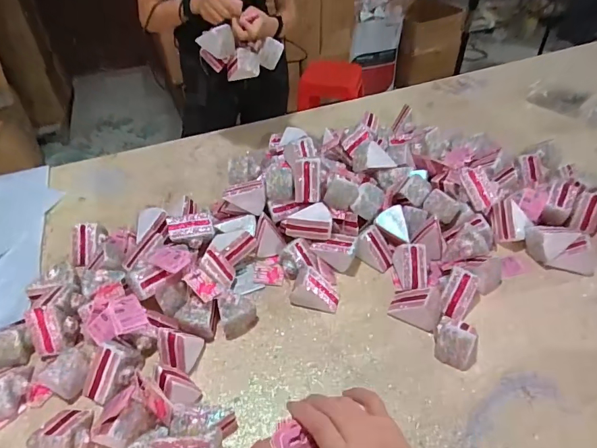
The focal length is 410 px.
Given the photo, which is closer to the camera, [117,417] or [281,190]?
[117,417]

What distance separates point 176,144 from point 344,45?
1.618m

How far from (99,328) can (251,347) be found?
25.3 centimetres

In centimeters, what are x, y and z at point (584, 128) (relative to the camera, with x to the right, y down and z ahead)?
(81.0, -27.0, 115.5)

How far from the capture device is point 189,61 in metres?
1.132

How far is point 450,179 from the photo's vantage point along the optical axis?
2.978 ft

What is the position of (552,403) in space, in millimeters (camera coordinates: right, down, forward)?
(394, 278, 634)

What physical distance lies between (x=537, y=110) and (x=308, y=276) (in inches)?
37.52

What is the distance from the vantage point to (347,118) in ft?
4.225

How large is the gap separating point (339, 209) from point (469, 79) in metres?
0.883

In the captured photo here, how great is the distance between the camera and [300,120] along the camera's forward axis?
1258 mm

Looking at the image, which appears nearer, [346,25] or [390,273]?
[390,273]

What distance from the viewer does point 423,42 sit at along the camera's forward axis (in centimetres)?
263.3

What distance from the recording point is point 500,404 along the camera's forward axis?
630 mm

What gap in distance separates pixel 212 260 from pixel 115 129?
1949 mm

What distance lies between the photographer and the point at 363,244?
2.726 ft

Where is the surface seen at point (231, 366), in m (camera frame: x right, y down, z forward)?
(-0.113, 0.240, 0.703)

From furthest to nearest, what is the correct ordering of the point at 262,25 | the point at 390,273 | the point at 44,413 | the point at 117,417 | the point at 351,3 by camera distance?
the point at 351,3 > the point at 262,25 > the point at 390,273 > the point at 44,413 > the point at 117,417

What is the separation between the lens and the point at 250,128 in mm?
1205

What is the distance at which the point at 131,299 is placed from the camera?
2.341 feet

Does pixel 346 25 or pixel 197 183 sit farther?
pixel 346 25

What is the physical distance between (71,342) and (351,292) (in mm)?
502

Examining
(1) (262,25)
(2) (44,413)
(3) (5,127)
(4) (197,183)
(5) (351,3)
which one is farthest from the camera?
(5) (351,3)
